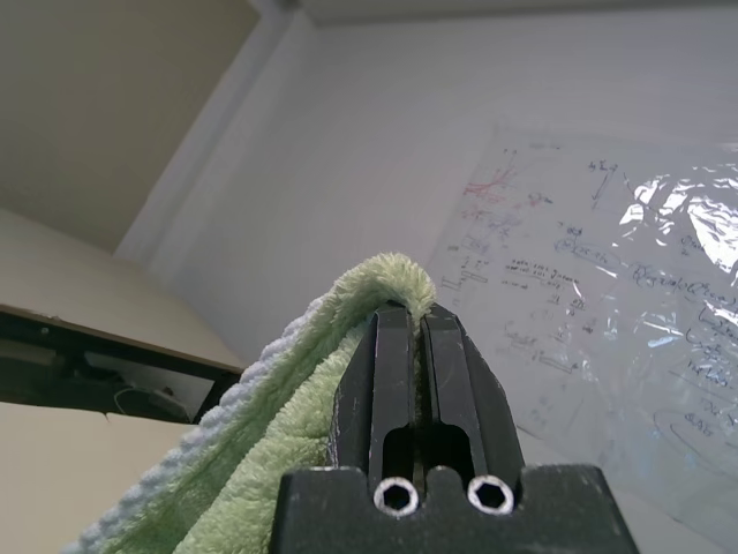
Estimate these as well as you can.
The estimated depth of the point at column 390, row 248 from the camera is 1.5 m.
